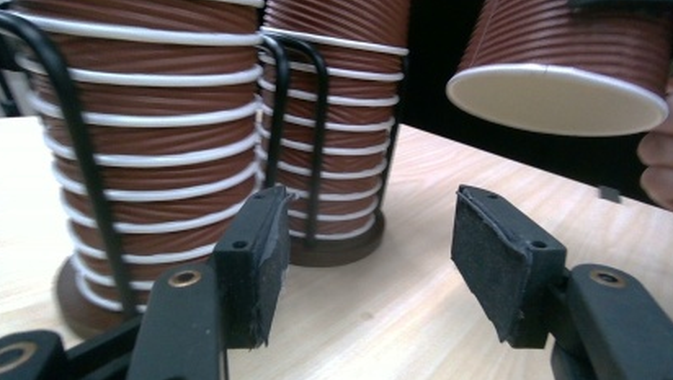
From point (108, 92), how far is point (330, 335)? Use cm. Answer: 14.0
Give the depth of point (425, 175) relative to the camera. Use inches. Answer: 15.6
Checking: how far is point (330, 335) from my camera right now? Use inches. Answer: 6.9
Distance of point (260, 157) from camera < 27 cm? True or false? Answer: True
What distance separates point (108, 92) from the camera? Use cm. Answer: 11.5
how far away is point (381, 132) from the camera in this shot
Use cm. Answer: 21.5
